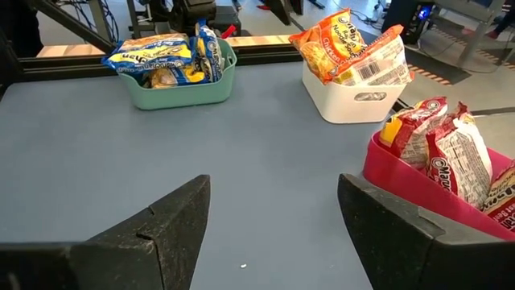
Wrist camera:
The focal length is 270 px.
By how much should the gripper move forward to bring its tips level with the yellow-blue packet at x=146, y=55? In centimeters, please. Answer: I'd say 34.7 cm.
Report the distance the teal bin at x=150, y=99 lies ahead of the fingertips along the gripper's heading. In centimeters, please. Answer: 35.2 cm in the pointing direction.
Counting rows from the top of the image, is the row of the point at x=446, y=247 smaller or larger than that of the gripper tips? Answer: The row number is larger for the point at x=446, y=247.
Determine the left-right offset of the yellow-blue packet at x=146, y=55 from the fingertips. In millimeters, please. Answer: 185 mm left, roughly.
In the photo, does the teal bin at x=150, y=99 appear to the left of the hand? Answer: Yes.
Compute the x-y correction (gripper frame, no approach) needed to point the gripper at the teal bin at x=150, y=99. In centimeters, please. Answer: Move the gripper 18.9 cm left and 3.2 cm down.
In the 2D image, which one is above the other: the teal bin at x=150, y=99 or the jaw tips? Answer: In the 2D image, the teal bin at x=150, y=99 is above the jaw tips.
